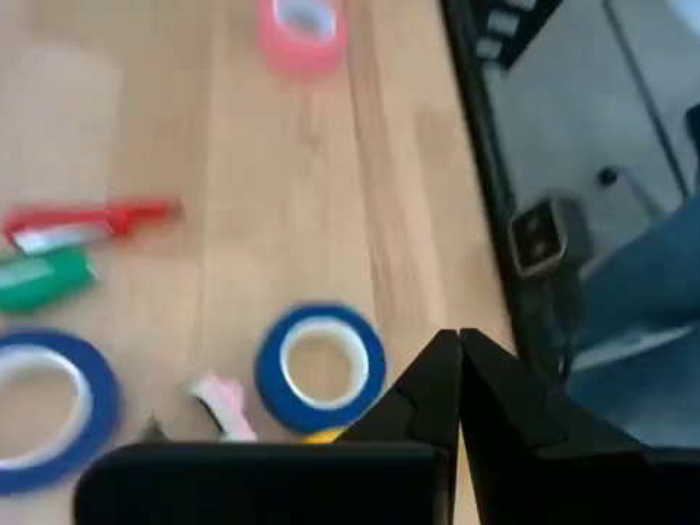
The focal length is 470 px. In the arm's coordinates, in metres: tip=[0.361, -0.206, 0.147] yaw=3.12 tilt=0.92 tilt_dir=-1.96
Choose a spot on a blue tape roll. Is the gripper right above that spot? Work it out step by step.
Blue tape roll: pixel (308, 414)
Going straight down, the gripper lands at: (307, 434)
Offset right in the image ≈ -0.001 m
Offset up in the image ≈ 0.009 m
Image right, in the arm's axes = (cos(yaw), sin(yaw)) = (cos(3.12), sin(3.12)) = (-1.000, 0.022)
Image up, in the arm's axes = (-sin(yaw), cos(yaw)) = (-0.022, -1.000)
Move = offset right × image right + offset up × image up = -0.001 × (-1.000, 0.022) + 0.009 × (-0.022, -1.000) = (0.001, -0.009) m
Target = tip + move = (0.361, -0.206) + (0.001, -0.009) = (0.362, -0.215) m
Distance to move = √(0.001² + (-0.009)²) = 0.009 m
Lined up (within 0.02 m)? 0.009 < 0.02, so yes
